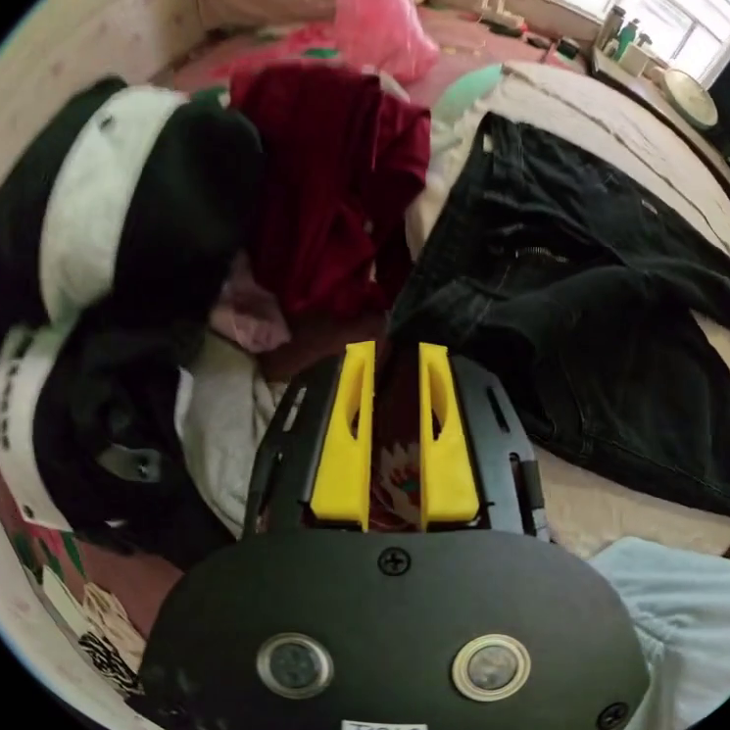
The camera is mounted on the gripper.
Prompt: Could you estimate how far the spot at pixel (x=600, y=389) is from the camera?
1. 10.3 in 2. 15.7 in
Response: 1

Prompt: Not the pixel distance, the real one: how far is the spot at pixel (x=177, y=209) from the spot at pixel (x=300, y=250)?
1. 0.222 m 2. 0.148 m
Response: 2

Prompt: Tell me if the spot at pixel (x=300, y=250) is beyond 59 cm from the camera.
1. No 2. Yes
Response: 1

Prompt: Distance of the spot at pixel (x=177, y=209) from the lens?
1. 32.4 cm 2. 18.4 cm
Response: 2

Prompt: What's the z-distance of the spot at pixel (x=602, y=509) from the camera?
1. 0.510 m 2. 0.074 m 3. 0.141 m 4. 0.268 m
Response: 4

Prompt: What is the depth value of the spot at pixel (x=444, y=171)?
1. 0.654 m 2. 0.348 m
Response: 2

